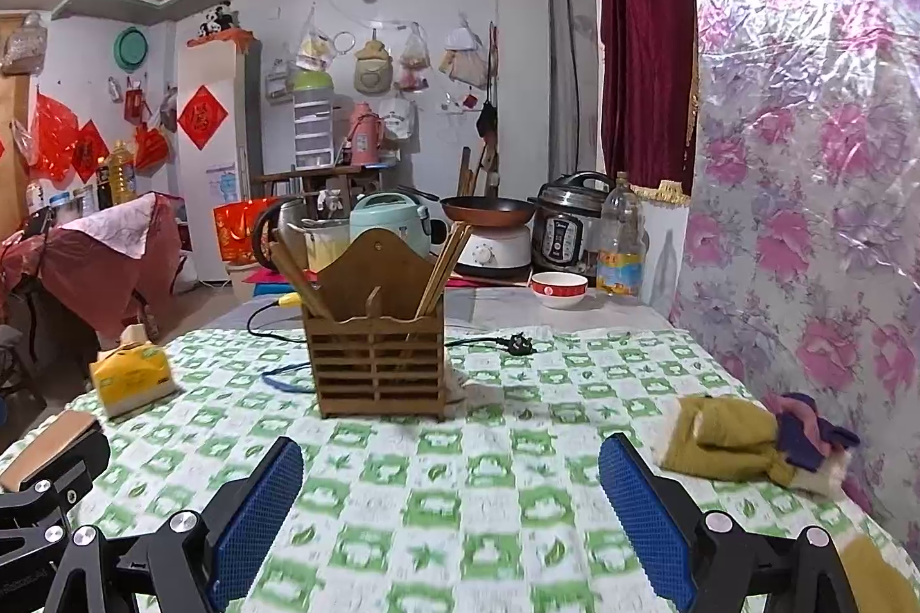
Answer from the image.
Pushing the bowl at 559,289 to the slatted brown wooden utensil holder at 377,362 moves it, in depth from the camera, closer
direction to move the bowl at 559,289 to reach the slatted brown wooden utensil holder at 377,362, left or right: left
